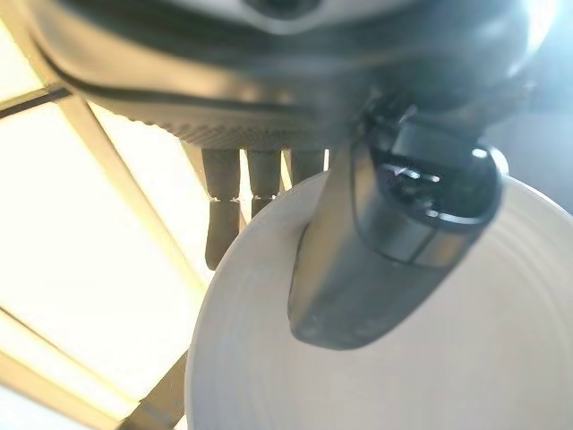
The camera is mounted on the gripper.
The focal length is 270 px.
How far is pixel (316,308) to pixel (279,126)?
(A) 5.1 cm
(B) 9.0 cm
(A)
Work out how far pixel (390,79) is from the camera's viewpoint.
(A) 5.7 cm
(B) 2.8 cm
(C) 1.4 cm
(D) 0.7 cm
(A)
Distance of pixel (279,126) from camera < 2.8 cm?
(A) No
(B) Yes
(A)
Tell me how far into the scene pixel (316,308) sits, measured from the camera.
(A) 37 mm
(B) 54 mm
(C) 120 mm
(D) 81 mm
(D)
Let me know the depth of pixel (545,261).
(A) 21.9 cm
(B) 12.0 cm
(B)
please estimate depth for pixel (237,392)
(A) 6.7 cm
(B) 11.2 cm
(B)
